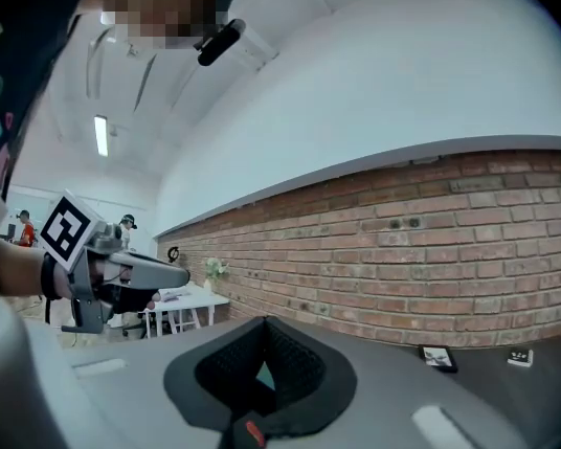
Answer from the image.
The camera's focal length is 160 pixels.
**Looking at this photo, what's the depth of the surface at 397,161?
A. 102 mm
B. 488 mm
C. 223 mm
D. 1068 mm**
B

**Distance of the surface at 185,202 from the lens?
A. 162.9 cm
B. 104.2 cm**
A

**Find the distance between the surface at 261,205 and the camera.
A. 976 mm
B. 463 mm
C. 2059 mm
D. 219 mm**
A

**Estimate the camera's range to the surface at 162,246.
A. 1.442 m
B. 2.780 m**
B

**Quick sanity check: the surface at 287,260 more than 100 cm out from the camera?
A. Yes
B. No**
B

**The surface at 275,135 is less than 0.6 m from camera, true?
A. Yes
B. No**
B

